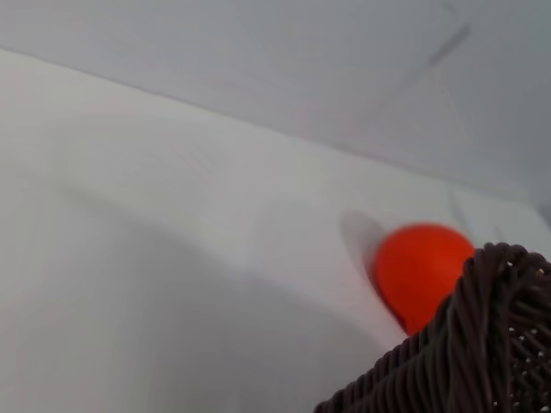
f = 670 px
Pick the farther one: point [182, 188] or point [28, 215].
=> The farther one is point [182, 188].
Could you estimate how far point [128, 358] is from the camera in meters?
=> About 0.345 metres from the camera.
How much distance separates the camera from point [216, 254] in meters?
=> About 0.432 metres.
How far is point [364, 337] from me, looking through this camera in meters?
=> Approximately 0.480 metres.
Roughly how far is point [364, 337] from point [182, 188] in the actual scene in meters?
=> They're about 0.168 metres apart.
If I'm looking through this camera, how far away is point [179, 185] in meters?
=> About 0.452 metres from the camera.
